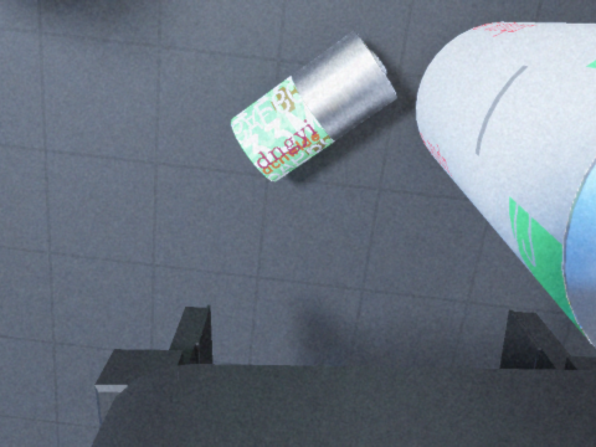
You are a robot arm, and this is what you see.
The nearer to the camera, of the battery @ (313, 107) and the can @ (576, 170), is the can.
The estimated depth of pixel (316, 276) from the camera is 22.4 centimetres.
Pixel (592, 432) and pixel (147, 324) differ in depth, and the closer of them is pixel (592, 432).
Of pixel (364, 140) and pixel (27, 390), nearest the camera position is pixel (364, 140).
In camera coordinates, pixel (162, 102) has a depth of 20.3 centimetres.
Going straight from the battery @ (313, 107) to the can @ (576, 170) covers 10.8 centimetres.
